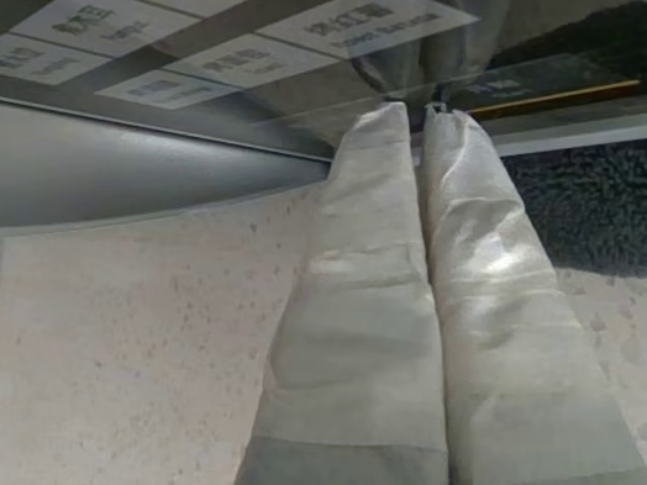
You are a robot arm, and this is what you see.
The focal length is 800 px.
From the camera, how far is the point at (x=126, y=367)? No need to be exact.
The z-distance from the camera to the point at (x=126, y=367) is 31 cm.

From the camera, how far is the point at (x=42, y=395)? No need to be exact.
The z-distance from the camera to the point at (x=42, y=395) is 37 cm.

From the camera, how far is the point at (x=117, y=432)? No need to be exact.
The z-distance from the camera to the point at (x=117, y=432) is 31 cm.

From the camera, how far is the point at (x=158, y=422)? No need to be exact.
The z-distance from the camera to the point at (x=158, y=422) is 28 cm.

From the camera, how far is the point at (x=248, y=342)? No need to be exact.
The z-distance from the camera to the point at (x=248, y=342) is 24 cm.

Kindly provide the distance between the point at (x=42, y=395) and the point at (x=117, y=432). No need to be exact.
The point at (x=117, y=432) lies at a distance from the point at (x=42, y=395) of about 8 cm.

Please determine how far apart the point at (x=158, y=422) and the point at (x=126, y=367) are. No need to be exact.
The 3D distance between the point at (x=158, y=422) and the point at (x=126, y=367) comes to 3 cm.

